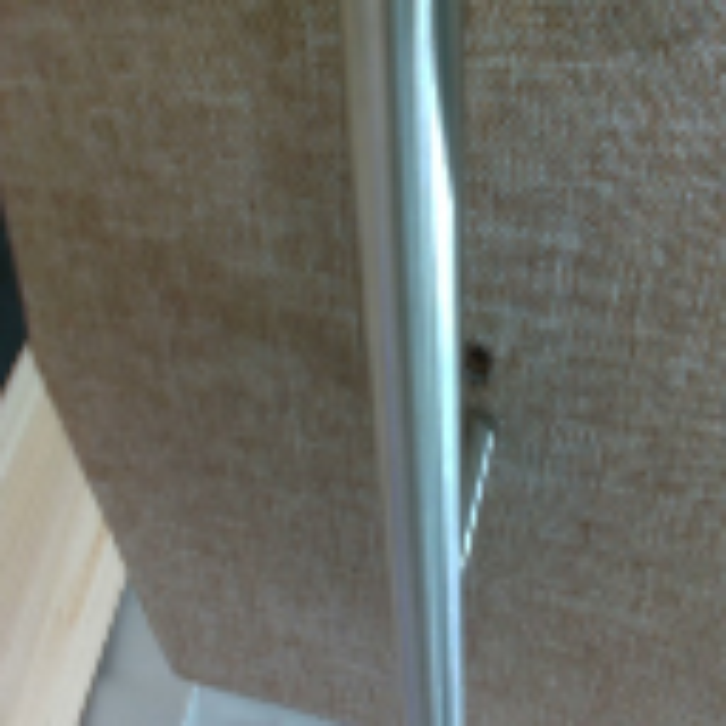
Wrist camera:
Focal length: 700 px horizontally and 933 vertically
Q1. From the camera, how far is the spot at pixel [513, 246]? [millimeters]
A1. 108 millimeters

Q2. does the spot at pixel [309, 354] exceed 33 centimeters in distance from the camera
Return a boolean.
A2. false

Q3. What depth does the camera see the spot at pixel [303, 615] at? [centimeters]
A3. 19 centimeters

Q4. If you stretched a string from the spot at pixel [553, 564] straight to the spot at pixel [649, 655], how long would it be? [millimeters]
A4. 31 millimeters

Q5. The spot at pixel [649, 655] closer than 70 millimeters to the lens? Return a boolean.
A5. false

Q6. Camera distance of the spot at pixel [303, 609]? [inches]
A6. 7 inches

